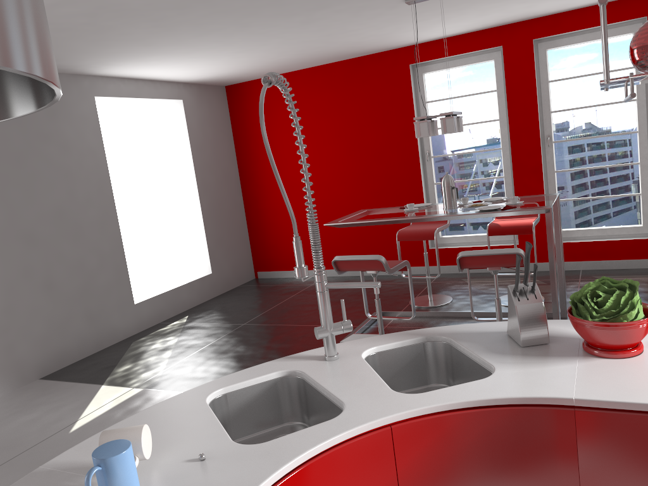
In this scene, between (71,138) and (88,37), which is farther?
(71,138)

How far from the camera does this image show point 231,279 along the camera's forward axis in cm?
727

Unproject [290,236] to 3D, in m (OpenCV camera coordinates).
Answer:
(-0.44, -0.09, 7.37)

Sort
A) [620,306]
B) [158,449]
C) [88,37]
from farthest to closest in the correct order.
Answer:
[88,37], [620,306], [158,449]

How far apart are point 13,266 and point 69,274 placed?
540mm

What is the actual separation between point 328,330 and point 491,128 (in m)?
4.91

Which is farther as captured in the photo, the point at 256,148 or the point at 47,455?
the point at 256,148

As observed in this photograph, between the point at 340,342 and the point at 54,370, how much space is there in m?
2.53

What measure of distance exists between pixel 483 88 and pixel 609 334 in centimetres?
503

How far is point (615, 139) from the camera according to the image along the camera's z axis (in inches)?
222

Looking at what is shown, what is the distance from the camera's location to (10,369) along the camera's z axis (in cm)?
456

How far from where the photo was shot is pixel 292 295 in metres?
6.48

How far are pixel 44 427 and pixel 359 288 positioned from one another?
11.6ft

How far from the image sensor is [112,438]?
1.29 metres

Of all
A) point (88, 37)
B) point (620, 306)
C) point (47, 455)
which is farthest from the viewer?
point (88, 37)

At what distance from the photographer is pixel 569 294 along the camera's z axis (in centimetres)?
511

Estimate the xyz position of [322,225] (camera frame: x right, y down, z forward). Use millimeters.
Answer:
(-20, -221, 7138)

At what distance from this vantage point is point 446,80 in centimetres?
623

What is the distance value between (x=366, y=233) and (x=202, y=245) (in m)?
2.02

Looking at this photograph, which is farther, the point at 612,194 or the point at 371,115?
the point at 371,115

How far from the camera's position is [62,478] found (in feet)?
4.36

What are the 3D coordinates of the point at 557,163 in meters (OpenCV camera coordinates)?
(2.46, -0.84, 5.91)

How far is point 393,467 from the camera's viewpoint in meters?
1.43
